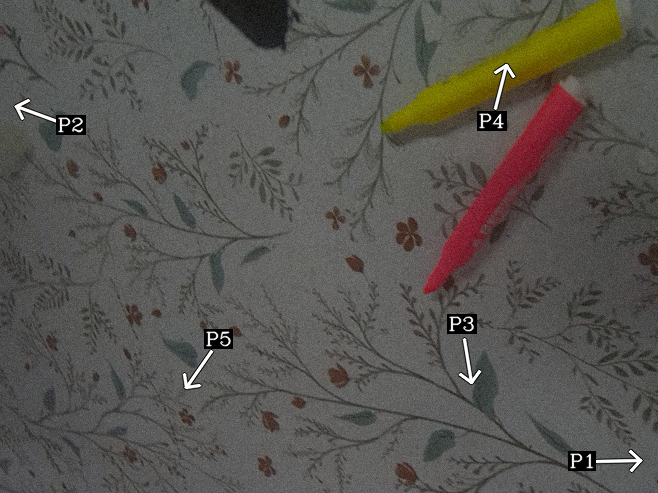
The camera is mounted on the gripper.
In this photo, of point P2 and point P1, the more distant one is point P2.
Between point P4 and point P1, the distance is 199 millimetres.
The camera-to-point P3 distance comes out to 247 millimetres.
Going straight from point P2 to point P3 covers 355 millimetres.
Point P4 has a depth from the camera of 189 millimetres.
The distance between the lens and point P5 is 386 millimetres.
